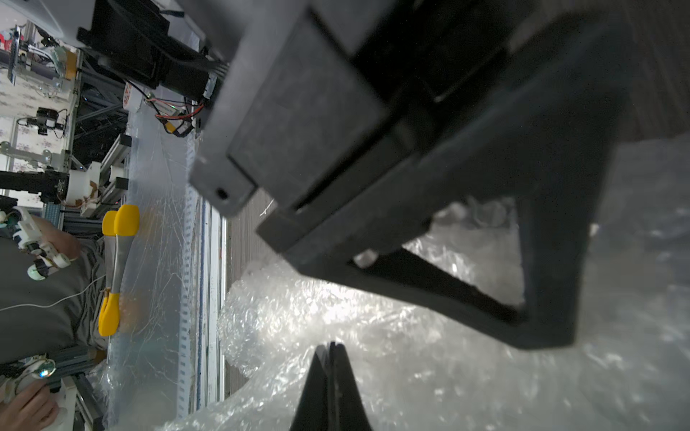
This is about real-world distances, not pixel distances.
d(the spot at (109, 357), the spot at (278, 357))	0.75 meters
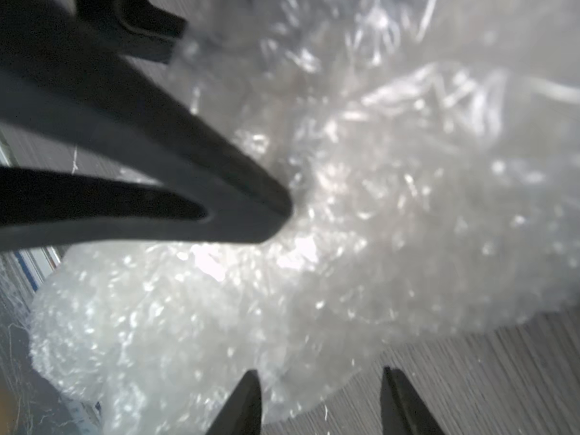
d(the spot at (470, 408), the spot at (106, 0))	0.18 meters
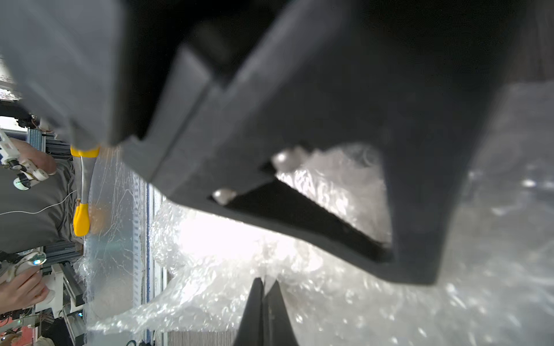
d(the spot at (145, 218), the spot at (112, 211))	0.20 meters
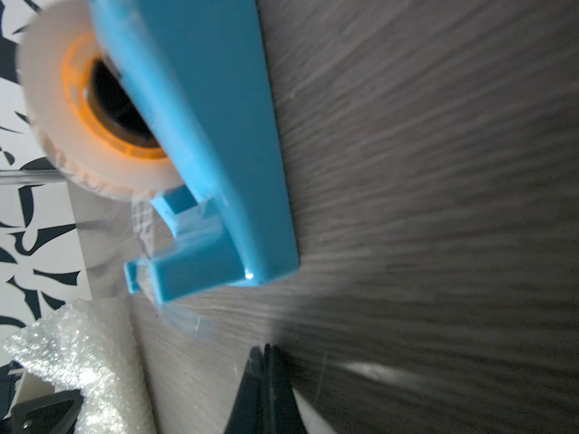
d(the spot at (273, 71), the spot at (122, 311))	0.34 meters
